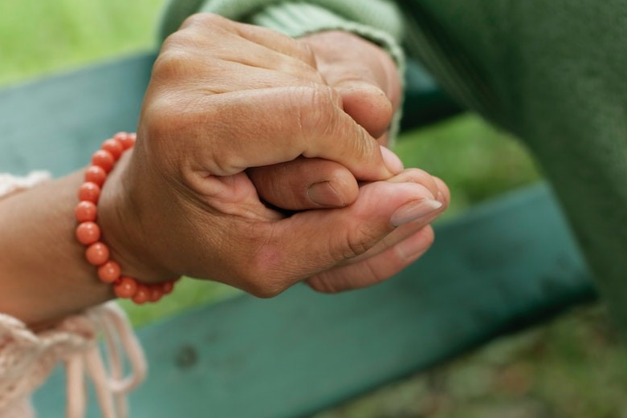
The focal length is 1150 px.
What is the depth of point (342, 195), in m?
0.412
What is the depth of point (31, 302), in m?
0.481
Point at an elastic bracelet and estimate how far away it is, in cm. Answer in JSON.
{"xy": [94, 229], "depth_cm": 45.9}
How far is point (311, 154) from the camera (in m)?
0.407
